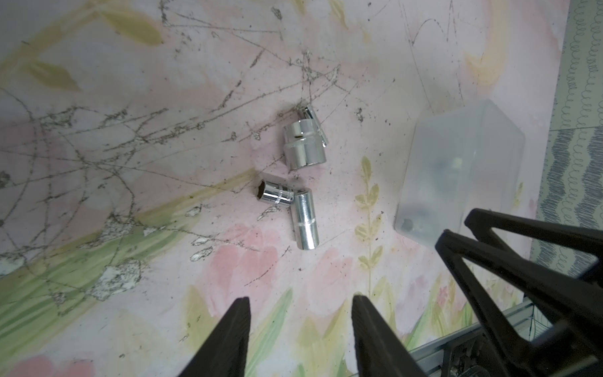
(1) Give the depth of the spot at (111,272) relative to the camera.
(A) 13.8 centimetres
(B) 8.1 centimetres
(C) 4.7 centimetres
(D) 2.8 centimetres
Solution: (A)
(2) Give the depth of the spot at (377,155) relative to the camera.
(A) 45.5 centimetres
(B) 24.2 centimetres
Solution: (B)
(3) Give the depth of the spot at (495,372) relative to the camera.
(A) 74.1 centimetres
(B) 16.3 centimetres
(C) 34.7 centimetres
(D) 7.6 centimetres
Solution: (C)
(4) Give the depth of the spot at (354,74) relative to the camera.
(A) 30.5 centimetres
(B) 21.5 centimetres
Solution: (B)
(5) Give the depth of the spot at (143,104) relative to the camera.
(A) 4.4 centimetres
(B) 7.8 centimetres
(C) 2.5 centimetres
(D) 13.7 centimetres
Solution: (D)
